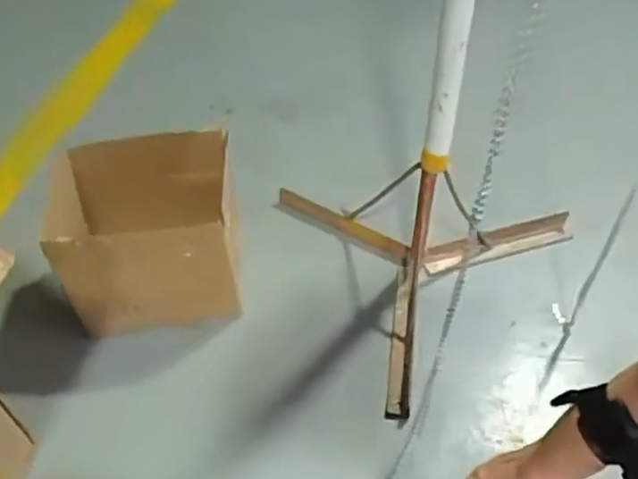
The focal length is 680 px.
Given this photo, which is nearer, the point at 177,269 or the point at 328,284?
the point at 177,269

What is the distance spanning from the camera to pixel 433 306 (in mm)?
1251

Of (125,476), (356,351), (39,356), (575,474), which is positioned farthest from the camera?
(39,356)

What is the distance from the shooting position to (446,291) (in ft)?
4.197

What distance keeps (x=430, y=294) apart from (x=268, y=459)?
16.96 inches

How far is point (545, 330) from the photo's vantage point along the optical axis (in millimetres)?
1210

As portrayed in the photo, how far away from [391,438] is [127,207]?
647 mm

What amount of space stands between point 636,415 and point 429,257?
86.8 cm

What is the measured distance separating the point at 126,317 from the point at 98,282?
0.101 m

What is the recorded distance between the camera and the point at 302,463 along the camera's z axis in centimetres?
103.5

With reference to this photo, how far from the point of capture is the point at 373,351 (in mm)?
1170

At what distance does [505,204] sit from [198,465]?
0.715 metres

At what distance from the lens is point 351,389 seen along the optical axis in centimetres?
111.2

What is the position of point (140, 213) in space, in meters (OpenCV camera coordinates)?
(-0.342, -0.051, 1.309)

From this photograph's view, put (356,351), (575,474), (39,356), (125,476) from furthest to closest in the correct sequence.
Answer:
(39,356), (356,351), (125,476), (575,474)

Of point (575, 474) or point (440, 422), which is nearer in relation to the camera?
point (575, 474)

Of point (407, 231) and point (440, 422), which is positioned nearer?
point (440, 422)

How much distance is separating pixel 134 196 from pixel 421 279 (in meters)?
0.558

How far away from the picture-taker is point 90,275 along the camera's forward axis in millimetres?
1089

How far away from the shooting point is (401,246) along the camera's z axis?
1.300 meters

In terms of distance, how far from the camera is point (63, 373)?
4.464 ft

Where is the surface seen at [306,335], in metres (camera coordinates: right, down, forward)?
(-0.025, 0.186, 1.325)

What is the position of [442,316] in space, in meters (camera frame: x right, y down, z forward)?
(0.224, 0.140, 1.236)
